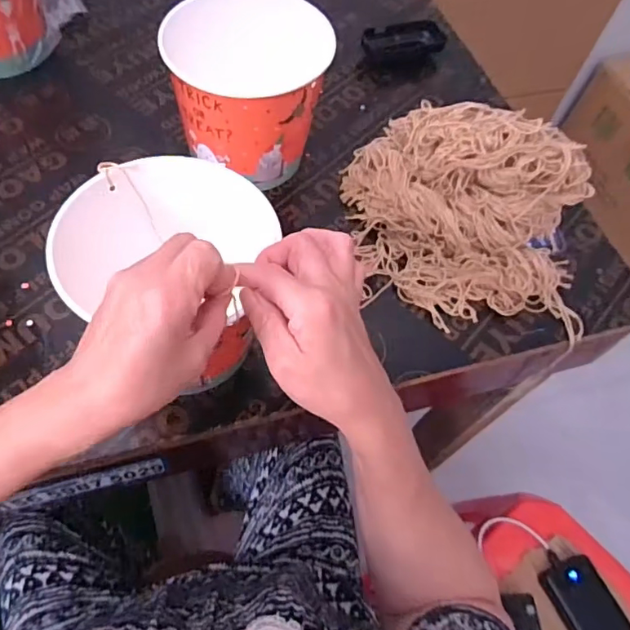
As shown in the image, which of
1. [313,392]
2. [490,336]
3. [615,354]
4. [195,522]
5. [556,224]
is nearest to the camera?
[313,392]

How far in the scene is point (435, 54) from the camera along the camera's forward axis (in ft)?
2.417

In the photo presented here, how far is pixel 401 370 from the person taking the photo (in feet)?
1.616

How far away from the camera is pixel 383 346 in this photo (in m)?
0.495

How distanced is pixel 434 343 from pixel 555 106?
1.306 m

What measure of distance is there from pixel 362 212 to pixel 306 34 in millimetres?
180

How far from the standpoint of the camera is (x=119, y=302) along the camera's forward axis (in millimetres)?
265

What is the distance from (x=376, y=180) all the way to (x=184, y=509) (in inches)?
34.62

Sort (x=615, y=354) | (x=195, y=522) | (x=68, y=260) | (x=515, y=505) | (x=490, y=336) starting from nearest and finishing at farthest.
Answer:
(x=68, y=260), (x=490, y=336), (x=515, y=505), (x=195, y=522), (x=615, y=354)

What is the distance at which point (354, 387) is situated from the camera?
30.7 centimetres

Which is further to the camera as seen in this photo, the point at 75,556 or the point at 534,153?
the point at 75,556

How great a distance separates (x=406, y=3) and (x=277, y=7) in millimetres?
359

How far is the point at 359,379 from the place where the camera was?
0.309 meters

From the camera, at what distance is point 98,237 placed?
0.365m

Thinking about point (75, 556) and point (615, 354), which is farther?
point (615, 354)

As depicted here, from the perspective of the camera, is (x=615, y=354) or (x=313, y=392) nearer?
(x=313, y=392)

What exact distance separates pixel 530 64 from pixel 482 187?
122.3cm

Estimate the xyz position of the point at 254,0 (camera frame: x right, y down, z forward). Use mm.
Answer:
(-63, -311, 523)

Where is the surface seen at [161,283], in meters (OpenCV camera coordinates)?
(-0.081, -0.016, 0.262)

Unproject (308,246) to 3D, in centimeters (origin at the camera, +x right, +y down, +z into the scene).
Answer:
(-0.6, -4.4, 33.8)

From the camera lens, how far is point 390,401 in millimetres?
330

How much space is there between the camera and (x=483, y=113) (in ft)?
1.789

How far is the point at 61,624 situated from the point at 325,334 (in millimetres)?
514
